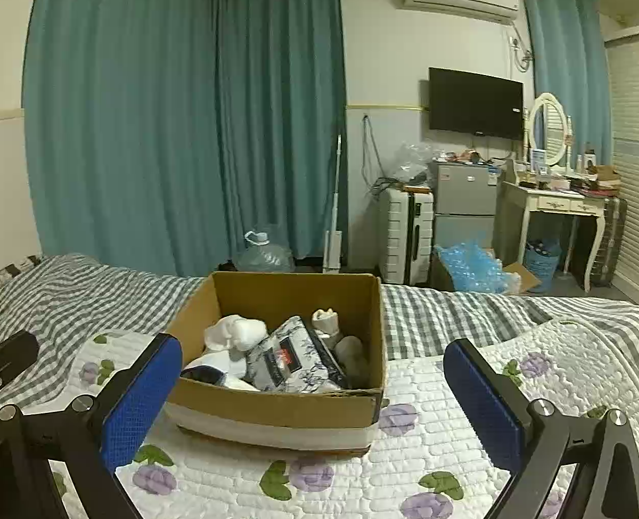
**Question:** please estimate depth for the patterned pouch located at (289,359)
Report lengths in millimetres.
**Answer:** I'd say 302 mm.

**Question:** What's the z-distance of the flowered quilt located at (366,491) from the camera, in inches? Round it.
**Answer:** The camera is 9 in from the flowered quilt located at (366,491).

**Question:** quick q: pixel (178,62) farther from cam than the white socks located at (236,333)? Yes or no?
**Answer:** yes

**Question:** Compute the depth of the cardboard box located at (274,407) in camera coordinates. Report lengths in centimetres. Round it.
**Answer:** Close to 23 cm.

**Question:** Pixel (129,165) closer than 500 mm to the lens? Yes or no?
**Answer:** no

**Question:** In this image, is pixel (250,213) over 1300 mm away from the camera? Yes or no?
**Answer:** yes

